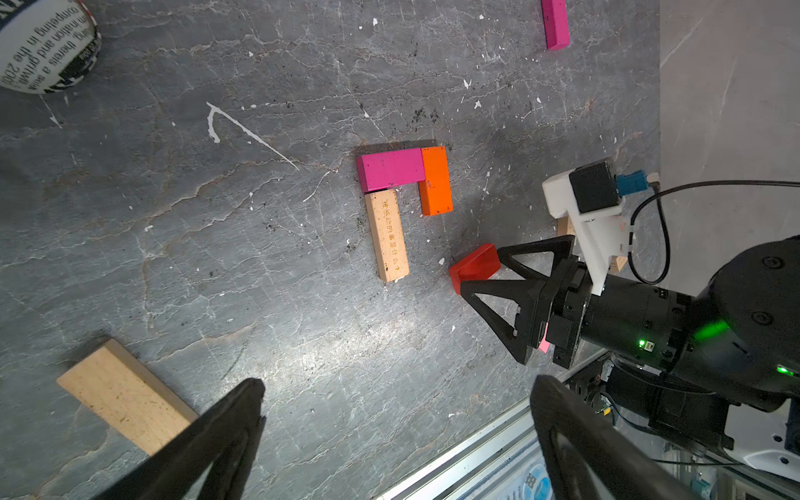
Sideways, where's the magenta top brick at [390, 169] compared to the fingertips? In centimeters, please. Use a full sentence.
The left/right gap between the gripper fingers and the magenta top brick at [390, 169] measures 0.7 cm to the left.

The magenta top brick at [390, 169] - up or down from the tool axis in the wrist image? Use a full sentence.
Going by the hand-eye camera, the hand must shift toward the magenta top brick at [390, 169] up.

To center the orange side brick at [434, 188] on the gripper's axis, what sideways and vertical motion is required? In centimeters, please. Use a full sentence.
The alignment correction needed for the orange side brick at [434, 188] in the gripper's own frame is 3.5 cm to the right and 0.7 cm up.

How much more forward travel do the fingers need to be level with the magenta top brick at [390, 169]? In centimeters, please. Use a full sentence.
The approach-axis offset between the TCP and the magenta top brick at [390, 169] is 18.2 cm.

Along the approach axis, how far is the orange side brick at [434, 188] ahead of the jaws? In centimeters, please. Use a full sentence.
Along the tool axis, the orange side brick at [434, 188] sits beyond the tool tip by 19.9 cm.

